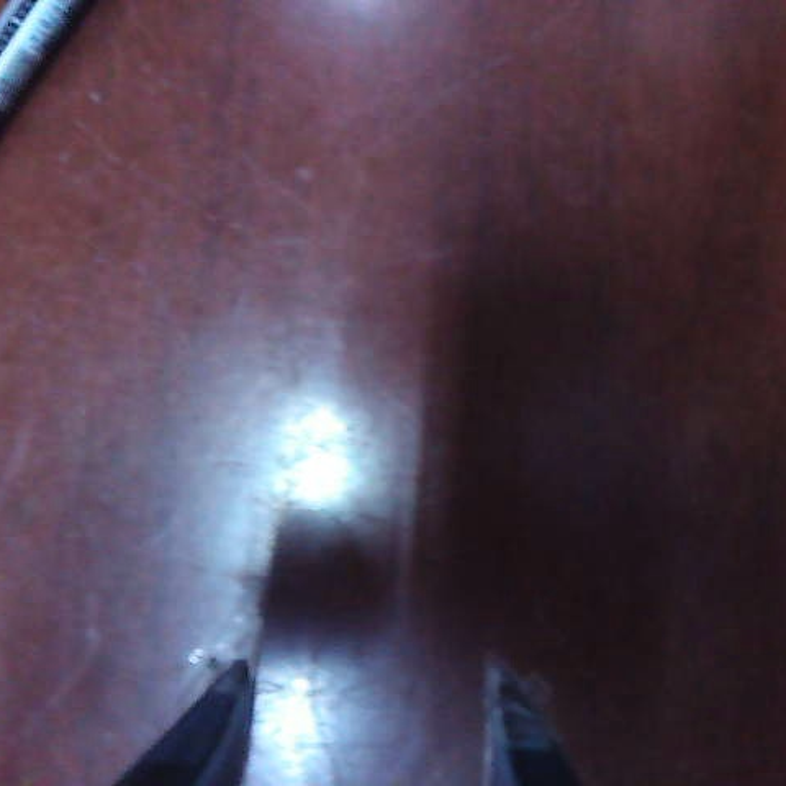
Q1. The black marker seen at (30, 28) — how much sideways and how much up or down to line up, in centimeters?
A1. That's 7.3cm to the left and 7.1cm up.

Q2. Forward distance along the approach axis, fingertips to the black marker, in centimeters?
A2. 10.0cm.

